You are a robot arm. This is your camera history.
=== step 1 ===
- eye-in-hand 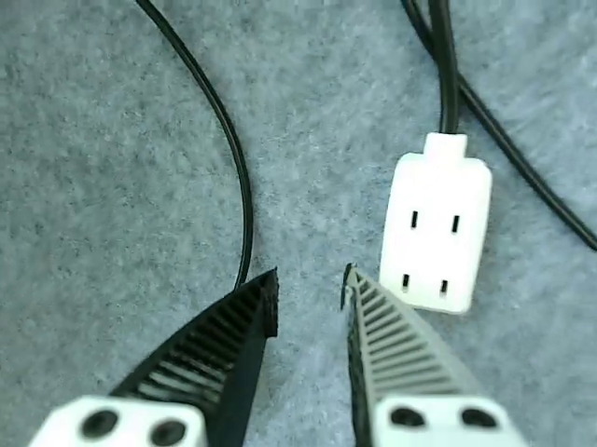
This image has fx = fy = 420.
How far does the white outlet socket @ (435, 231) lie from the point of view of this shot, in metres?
From the viewpoint of this photo, the white outlet socket @ (435, 231) is 0.126 m away.
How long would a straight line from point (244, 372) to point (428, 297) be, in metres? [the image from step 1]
The distance from point (244, 372) to point (428, 297) is 0.063 m.
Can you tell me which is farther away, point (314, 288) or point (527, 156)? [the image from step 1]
Of the two, point (314, 288) and point (527, 156), the farther is point (314, 288).
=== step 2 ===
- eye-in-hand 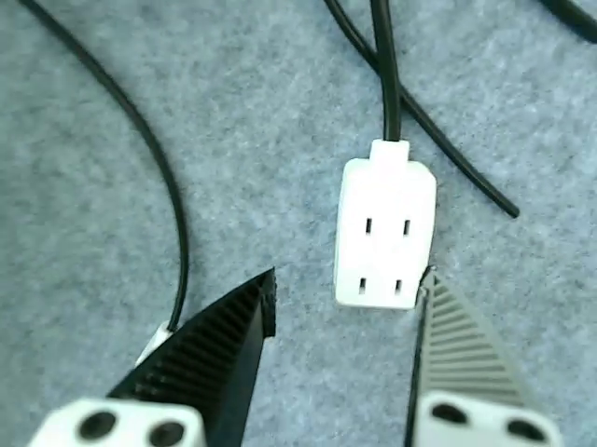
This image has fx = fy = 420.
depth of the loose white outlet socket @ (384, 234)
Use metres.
In camera coordinates, the loose white outlet socket @ (384, 234) has a depth of 0.128 m.
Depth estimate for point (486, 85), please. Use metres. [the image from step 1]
In camera coordinates, point (486, 85) has a depth of 0.131 m.
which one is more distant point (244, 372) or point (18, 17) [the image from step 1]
Out of point (244, 372) and point (18, 17), the one further from the camera is point (18, 17).
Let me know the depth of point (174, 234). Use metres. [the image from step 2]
Along the camera's viewing axis, point (174, 234) is 0.160 m out.
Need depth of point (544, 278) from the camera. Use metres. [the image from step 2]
The distance between the lens and point (544, 278) is 0.164 m.
